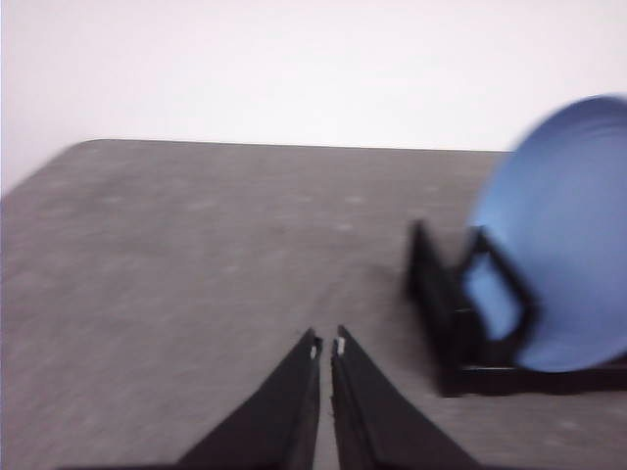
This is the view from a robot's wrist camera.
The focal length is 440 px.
**Farther one, the spot at pixel (299, 33) or the spot at pixel (198, 453)?**
the spot at pixel (299, 33)

**If you measured from the camera, would the spot at pixel (298, 367) or the spot at pixel (109, 230) be closer?**
the spot at pixel (298, 367)

**Under 34 cm from the camera, the spot at pixel (247, 98)? Return a boolean.**
false

**What depth would a depth sensor at the camera report for the spot at pixel (318, 234)? Answer in cm.**
50.3 cm

